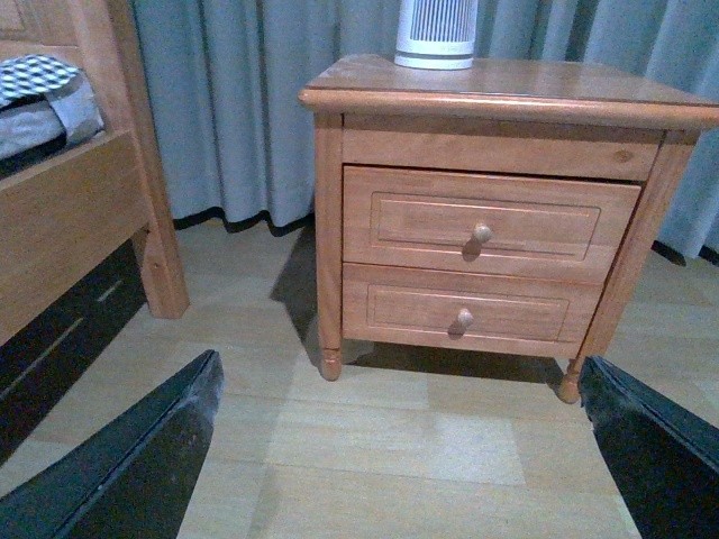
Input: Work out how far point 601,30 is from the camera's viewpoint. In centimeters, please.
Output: 84.0 cm
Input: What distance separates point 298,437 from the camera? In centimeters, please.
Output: 68.8 cm
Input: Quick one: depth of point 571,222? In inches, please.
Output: 20.8 in
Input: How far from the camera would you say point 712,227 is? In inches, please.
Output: 45.1 in
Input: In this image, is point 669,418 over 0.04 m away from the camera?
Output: yes
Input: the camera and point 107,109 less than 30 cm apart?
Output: no
